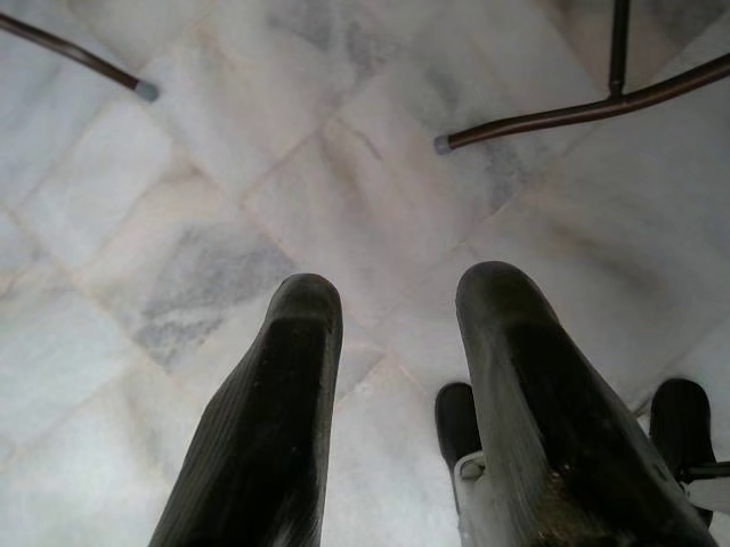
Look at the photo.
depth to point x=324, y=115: 71.2 cm
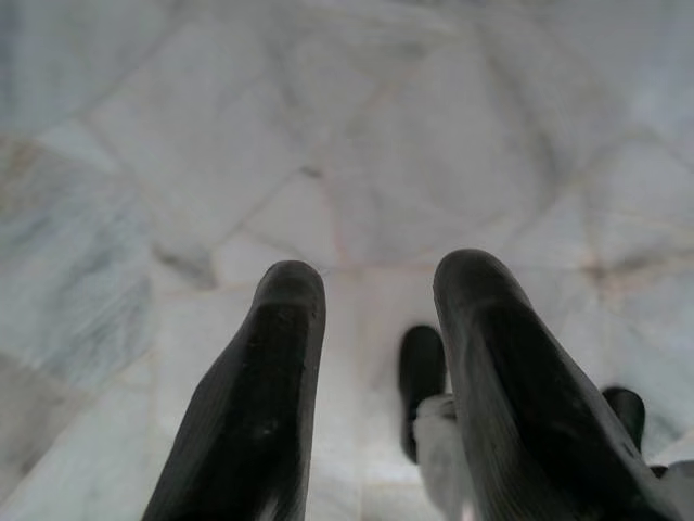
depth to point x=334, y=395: 64.7 cm
